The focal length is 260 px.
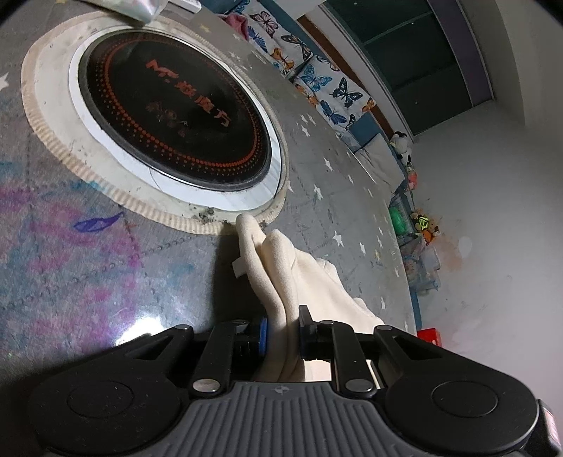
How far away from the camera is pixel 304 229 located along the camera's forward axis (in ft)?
0.926

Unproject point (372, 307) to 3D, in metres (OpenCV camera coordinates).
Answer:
(0.129, 0.087, 0.355)

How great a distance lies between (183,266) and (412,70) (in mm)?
3175

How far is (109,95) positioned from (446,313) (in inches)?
93.64

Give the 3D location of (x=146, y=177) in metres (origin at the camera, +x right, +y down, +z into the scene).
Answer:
(-0.089, -0.045, 0.148)

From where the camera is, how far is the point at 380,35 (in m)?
1.856

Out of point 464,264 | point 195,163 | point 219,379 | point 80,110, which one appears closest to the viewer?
point 219,379

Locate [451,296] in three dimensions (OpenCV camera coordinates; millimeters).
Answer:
(1443, 426, 1876)

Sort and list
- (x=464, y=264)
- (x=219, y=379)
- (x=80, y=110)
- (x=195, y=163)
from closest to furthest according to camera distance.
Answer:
(x=219, y=379) → (x=80, y=110) → (x=195, y=163) → (x=464, y=264)

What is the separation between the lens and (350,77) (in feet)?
6.414

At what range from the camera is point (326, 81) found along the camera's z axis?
155.6 cm

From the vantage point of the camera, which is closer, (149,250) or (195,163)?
(149,250)

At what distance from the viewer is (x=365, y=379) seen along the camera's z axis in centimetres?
6.1

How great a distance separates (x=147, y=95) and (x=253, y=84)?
214 mm

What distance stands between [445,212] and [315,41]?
1.951 meters

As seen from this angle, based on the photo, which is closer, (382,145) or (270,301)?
(270,301)

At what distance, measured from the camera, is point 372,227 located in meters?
0.512

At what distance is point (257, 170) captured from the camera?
25.8 centimetres

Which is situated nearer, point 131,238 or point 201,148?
point 131,238

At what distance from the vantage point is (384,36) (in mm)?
1856

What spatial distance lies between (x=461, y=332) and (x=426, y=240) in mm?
902

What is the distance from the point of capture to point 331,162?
459 mm

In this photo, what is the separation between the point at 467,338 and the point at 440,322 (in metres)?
0.294
